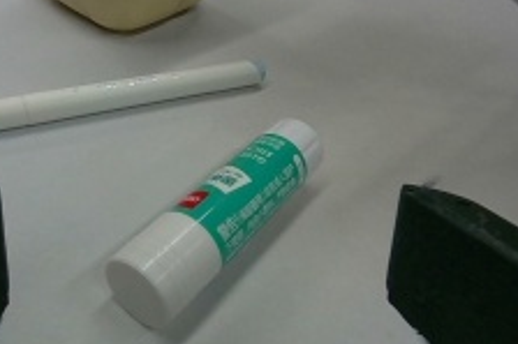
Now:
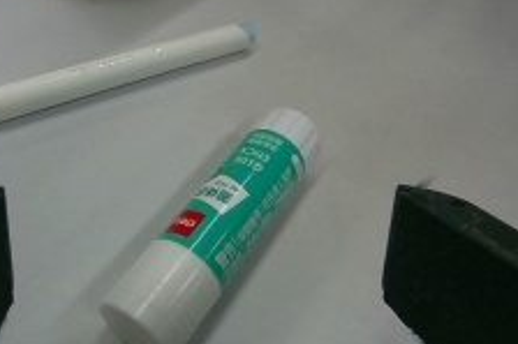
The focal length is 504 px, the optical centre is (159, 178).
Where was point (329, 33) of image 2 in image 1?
[335, 77]
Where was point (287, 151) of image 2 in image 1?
[290, 151]
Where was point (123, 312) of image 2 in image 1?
[131, 266]
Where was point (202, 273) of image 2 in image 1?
[205, 242]
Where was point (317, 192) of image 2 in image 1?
[321, 201]
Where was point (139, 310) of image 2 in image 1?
[146, 265]
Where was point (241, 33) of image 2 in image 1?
[253, 68]
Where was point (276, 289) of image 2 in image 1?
[278, 279]
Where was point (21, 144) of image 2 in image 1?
[48, 144]
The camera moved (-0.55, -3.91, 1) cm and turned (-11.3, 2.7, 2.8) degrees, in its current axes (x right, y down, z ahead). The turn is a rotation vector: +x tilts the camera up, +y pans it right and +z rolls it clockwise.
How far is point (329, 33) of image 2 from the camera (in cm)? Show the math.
Same point in image 1: (335, 77)
Lens distortion: small
With the camera's turn undone = (335, 77) rotated by (11.3, -2.7, -2.8) degrees = (311, -38)
Parallax in y = -38 - 33 = -71 px
Pixels from centre = -38 - 178 = -216 px
Depth = (focal length * move down - pixels from centre * move ahead) / parallax = (504 * (-3.91) - (-216) * 1) / (-71) = (-1970.64 - (-216)) / (-71) = -1754.64 / (-71) = 24.7 cm
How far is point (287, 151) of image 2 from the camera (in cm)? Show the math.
Same point in image 1: (290, 151)
Lens distortion: small
With the camera's turn undone = (290, 151) rotated by (11.3, -2.7, -2.8) degrees = (265, 44)
Parallax in y = 44 - 151 = -107 px
Pixels from centre = 44 - 178 = -134 px
Depth = (focal length * move down - pixels from centre * move ahead) / parallax = (504 * (-3.91) - (-134) * 1) / (-107) = (-1970.64 - (-134)) / (-107) = -1836.64 / (-107) = 17.2 cm
